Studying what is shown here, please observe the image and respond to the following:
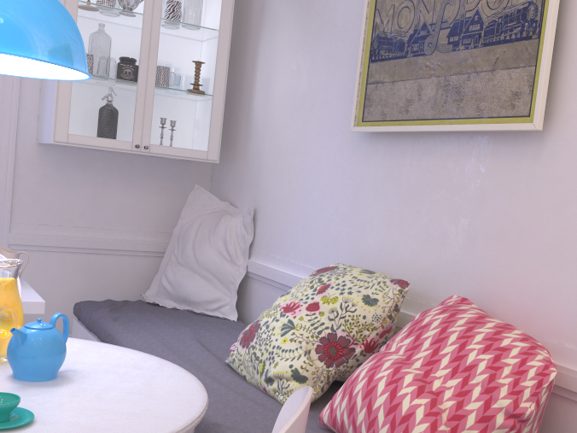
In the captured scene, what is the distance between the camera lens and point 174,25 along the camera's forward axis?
374cm

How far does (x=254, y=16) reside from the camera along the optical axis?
3.95m

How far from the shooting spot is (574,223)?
1.99m

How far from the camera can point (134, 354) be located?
223cm

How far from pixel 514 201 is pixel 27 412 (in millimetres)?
1426

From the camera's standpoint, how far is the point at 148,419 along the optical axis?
1662 mm

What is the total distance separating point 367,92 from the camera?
9.29 feet

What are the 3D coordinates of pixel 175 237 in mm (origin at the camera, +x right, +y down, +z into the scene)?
(-602, 115, 4075)

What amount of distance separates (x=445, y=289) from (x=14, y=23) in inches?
58.0

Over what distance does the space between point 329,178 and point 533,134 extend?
1.13 metres

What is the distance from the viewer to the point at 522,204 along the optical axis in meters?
2.17

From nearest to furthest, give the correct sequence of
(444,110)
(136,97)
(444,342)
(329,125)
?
1. (444,342)
2. (444,110)
3. (329,125)
4. (136,97)

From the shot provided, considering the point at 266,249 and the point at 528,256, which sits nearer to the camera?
the point at 528,256

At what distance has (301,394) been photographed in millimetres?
1327

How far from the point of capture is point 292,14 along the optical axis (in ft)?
11.7

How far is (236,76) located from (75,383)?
2517 mm

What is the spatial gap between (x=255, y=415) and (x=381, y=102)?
1.21 metres

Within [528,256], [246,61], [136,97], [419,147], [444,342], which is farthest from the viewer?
[246,61]

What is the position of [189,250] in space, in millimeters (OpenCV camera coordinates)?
(-509, 177, 3910)

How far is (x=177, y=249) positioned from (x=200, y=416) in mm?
2322

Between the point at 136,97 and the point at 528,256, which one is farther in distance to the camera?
the point at 136,97

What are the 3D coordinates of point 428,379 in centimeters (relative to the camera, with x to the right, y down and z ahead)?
(35, 41, 189)

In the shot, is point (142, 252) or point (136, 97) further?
point (142, 252)
